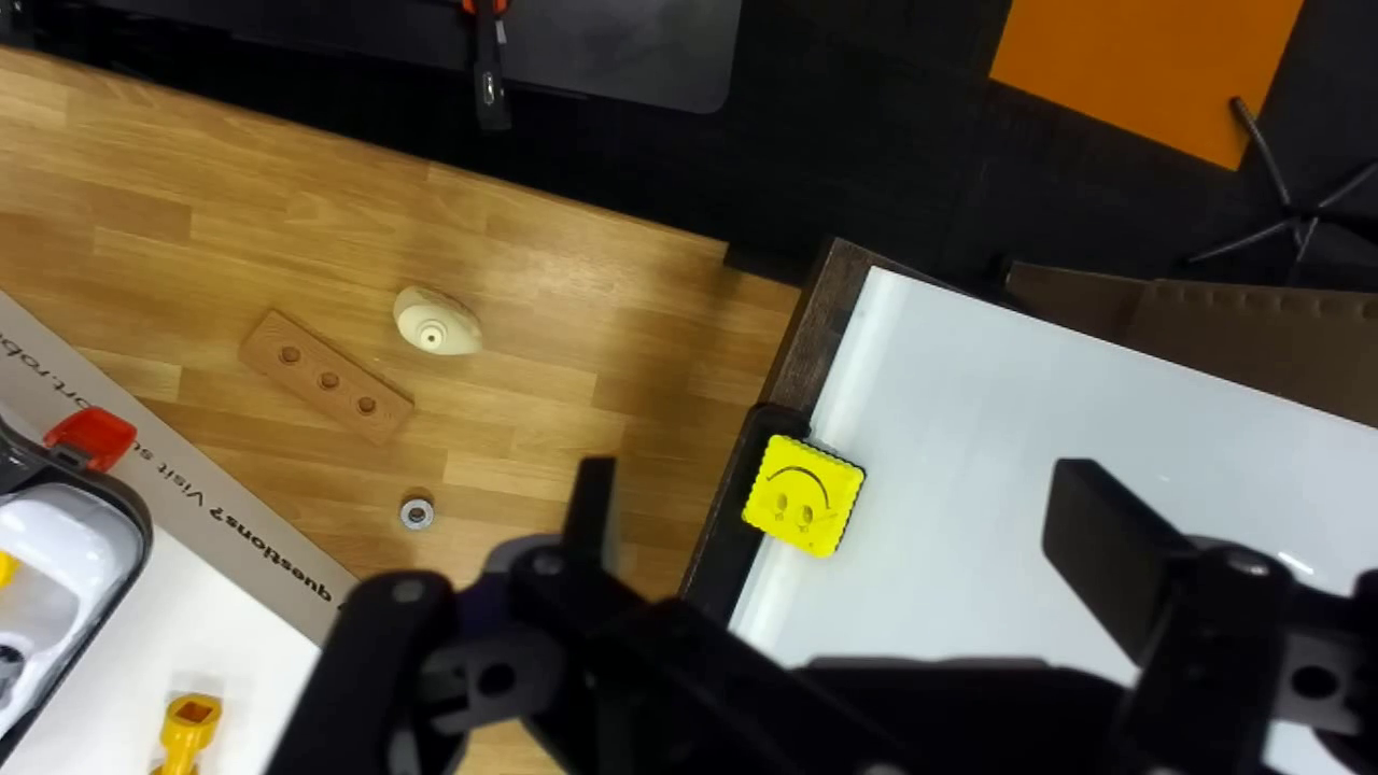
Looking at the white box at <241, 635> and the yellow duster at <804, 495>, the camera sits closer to the yellow duster.
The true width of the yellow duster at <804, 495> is 5.2 centimetres.
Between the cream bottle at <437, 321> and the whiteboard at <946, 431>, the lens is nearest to the whiteboard.
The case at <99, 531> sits 40.4 centimetres from the camera.
